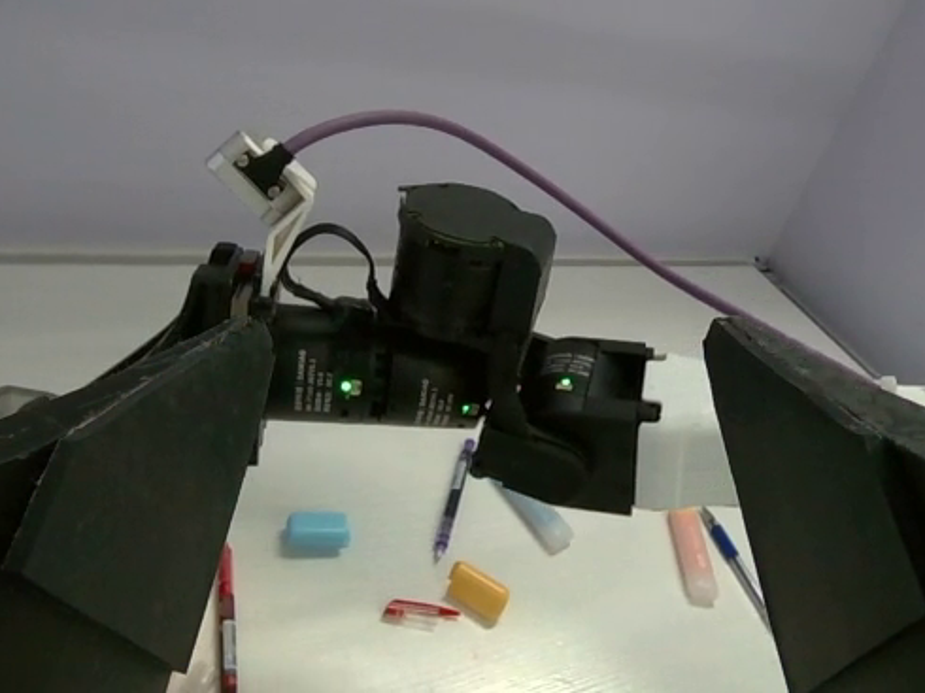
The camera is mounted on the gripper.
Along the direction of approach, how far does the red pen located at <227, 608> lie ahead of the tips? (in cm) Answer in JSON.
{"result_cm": 3.2}
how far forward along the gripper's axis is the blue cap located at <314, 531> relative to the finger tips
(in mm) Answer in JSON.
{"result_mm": 86}
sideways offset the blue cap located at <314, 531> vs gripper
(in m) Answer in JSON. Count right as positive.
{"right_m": -0.130}
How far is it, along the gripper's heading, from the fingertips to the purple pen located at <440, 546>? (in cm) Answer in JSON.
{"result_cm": 8.8}
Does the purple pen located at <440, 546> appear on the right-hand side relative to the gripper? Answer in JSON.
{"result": false}
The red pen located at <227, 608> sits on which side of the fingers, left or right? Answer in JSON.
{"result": "left"}
